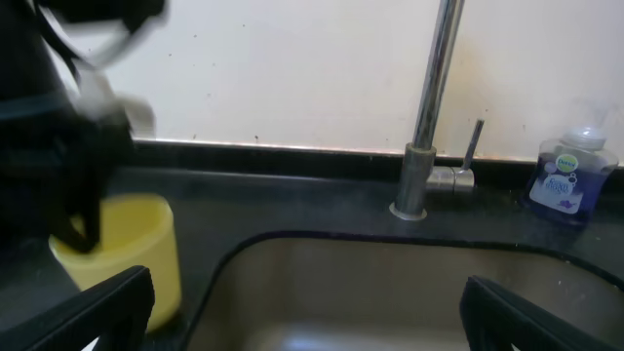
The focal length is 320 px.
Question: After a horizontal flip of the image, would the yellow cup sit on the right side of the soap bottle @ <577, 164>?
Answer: yes

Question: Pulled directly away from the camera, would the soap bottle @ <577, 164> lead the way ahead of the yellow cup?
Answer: yes

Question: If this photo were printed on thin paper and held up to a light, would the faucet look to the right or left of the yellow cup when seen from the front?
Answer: right

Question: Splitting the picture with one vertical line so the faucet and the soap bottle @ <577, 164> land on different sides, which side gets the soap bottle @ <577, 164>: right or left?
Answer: right

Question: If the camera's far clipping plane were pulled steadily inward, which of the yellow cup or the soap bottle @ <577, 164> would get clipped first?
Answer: the soap bottle

